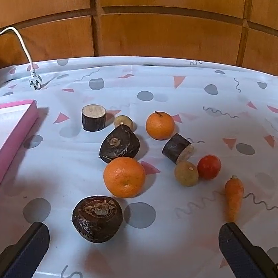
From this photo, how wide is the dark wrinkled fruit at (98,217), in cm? Approx. 4.2 centimeters
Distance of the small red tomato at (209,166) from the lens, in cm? Approx. 21.8 centimeters
